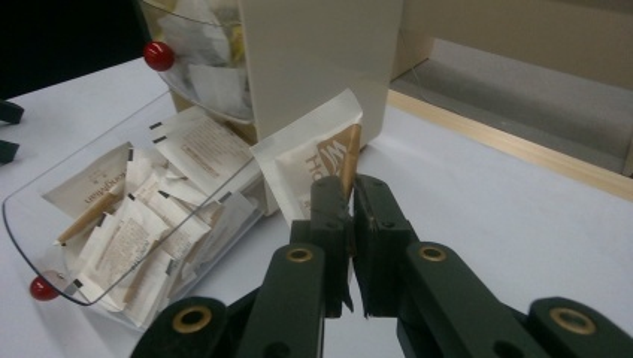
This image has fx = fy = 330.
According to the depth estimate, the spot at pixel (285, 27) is 7.1 inches from the camera.
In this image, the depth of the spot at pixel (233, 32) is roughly 6.5 inches.
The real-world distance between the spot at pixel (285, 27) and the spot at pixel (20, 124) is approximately 15.4 inches.
